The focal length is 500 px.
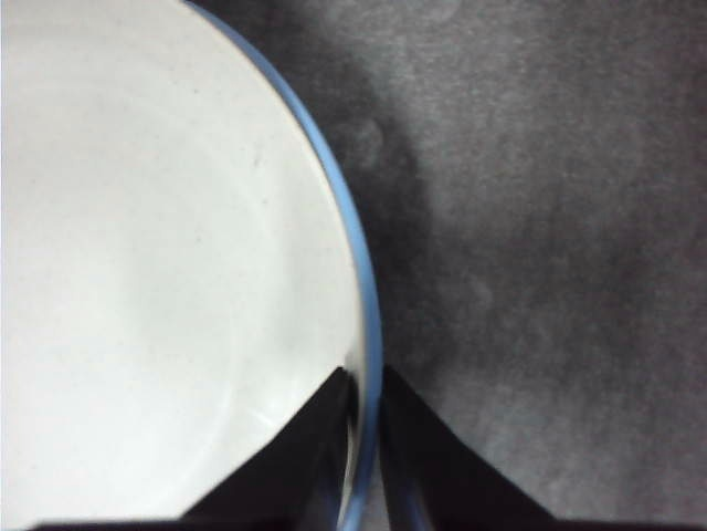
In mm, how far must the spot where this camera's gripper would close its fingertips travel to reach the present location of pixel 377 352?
20

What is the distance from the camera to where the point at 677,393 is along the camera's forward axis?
117 mm

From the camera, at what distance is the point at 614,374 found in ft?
0.396

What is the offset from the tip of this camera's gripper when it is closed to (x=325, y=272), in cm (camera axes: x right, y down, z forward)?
(-1.0, -2.7, 0.4)

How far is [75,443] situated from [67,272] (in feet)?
0.177

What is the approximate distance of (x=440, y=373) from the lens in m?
0.131

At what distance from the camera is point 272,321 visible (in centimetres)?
13.8

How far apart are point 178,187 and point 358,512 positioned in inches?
3.95

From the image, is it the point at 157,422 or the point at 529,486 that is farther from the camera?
the point at 157,422

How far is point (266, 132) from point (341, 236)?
0.035m

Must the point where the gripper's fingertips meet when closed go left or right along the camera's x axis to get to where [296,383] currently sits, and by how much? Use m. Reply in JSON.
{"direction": "left", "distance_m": 0.019}

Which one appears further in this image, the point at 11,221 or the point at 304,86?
the point at 11,221

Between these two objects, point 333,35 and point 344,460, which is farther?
point 333,35

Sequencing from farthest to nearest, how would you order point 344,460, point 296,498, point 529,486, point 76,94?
point 76,94
point 529,486
point 344,460
point 296,498

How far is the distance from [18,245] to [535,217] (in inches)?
6.27

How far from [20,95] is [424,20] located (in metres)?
0.125

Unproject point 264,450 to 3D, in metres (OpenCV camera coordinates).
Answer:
(-0.016, 0.031, 0.084)

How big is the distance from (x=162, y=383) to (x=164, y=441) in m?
0.017

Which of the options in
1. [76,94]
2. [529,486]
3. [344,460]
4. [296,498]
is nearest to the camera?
[296,498]

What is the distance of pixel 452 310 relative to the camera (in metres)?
0.130

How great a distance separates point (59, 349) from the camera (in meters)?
0.160

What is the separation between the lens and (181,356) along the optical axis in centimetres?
14.8

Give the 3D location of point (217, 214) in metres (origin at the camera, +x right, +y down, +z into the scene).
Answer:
(-0.041, -0.014, 0.142)

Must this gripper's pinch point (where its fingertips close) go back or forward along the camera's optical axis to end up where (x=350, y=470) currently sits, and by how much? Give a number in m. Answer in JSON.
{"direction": "back", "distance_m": 0.019}

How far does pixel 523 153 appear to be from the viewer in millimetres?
126

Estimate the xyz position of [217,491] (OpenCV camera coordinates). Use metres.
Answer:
(-0.021, 0.033, 0.073)

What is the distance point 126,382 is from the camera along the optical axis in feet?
0.503
